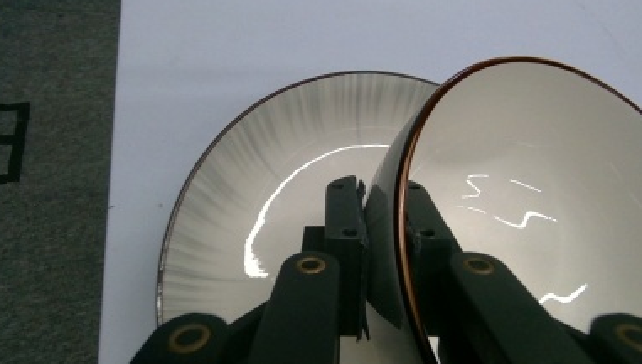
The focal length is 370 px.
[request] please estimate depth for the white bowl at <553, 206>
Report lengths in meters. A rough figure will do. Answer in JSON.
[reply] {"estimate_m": 0.13}
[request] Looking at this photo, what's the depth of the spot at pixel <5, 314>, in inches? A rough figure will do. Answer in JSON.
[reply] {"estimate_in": 26}
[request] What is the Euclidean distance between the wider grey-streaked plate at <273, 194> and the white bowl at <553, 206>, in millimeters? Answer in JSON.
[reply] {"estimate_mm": 109}
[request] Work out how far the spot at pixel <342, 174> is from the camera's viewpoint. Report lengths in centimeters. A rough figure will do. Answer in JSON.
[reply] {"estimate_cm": 17}
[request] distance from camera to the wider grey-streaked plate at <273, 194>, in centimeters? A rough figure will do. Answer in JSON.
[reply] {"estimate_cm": 16}
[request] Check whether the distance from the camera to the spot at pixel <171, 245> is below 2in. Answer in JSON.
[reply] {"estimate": false}
